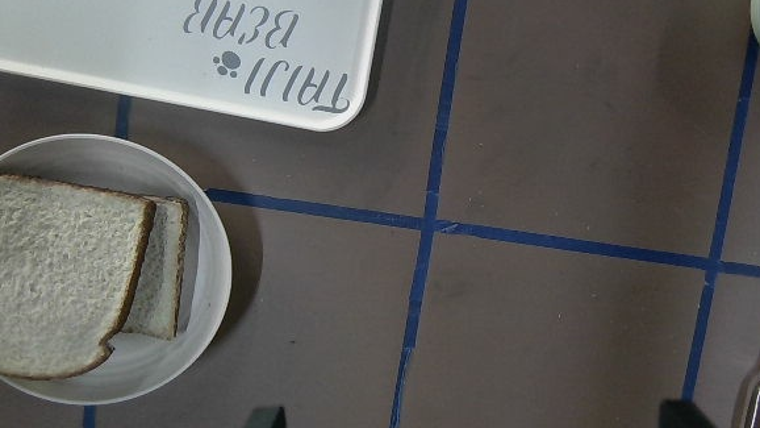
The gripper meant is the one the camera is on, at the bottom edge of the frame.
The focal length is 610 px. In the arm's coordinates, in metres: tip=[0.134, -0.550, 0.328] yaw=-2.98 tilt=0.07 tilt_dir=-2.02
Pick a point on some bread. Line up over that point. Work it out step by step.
Bread: at (74, 239)
Spot straight below the gripper: (422, 255)
Gap right in the picture ≈ -0.260 m
Gap up in the picture ≈ 0.020 m
Picture right, in the arm's axes = (cos(yaw), sin(yaw)) = (cos(-2.98), sin(-2.98)) = (-0.987, -0.161)
Picture up, in the arm's axes = (-sin(yaw), cos(yaw)) = (0.161, -0.987)
Move = gap right × picture right + gap up × picture up = -0.260 × (-0.987, -0.161) + 0.020 × (0.161, -0.987) = (0.260, 0.022) m
Goal = tip + move = (0.134, -0.550) + (0.260, 0.022) = (0.394, -0.528) m
Distance to move = √(0.260² + 0.022²) = 0.261 m
Lined up before moving (within 0.02 m)? 0.261 ≥ 0.02, so no
